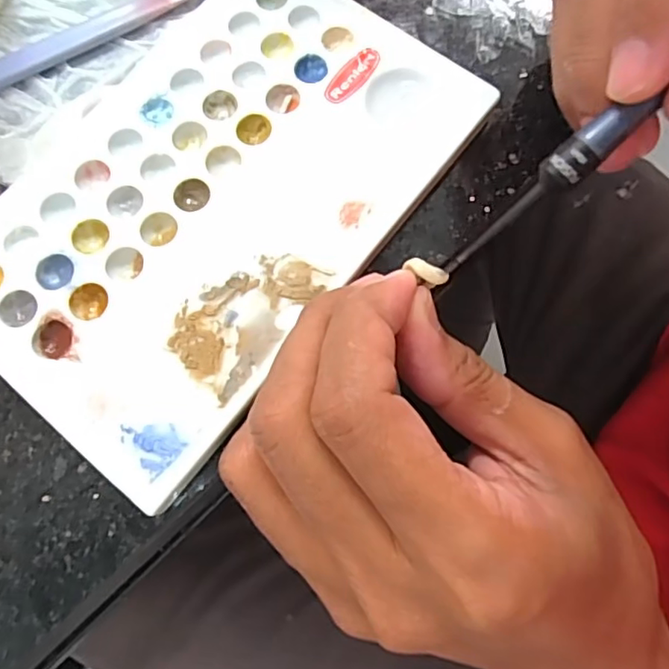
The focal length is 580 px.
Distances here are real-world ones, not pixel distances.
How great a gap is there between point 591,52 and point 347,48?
78 millimetres

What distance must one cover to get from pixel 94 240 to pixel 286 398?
0.079 meters

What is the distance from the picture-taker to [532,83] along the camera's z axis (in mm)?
189

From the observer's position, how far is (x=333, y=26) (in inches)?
7.01

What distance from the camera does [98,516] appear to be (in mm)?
150

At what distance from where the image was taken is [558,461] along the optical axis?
0.154 meters

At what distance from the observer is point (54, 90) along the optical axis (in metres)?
0.178

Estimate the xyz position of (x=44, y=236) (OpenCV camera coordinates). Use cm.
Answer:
(-8.2, -2.8, 15.7)

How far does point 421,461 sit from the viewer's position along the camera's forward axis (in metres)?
0.119

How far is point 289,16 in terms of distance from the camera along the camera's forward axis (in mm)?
179

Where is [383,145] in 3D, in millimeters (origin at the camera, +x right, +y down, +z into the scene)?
(14, -56, 170)

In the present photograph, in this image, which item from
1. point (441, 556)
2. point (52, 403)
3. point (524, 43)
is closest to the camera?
point (441, 556)

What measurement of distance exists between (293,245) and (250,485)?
0.065m

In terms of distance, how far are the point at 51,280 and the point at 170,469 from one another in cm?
6.4

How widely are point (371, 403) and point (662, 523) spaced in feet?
0.874

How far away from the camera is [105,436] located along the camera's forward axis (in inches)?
5.66

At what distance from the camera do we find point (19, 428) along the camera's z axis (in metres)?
0.154

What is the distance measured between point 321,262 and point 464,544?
3.07 inches

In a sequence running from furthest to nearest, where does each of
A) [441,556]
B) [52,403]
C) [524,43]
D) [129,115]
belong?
1. [524,43]
2. [129,115]
3. [52,403]
4. [441,556]

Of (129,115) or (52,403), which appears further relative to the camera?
(129,115)

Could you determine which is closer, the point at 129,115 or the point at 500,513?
the point at 500,513

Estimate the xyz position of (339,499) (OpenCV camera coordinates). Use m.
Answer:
(0.001, 0.035, 0.127)

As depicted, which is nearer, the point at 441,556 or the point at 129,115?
the point at 441,556
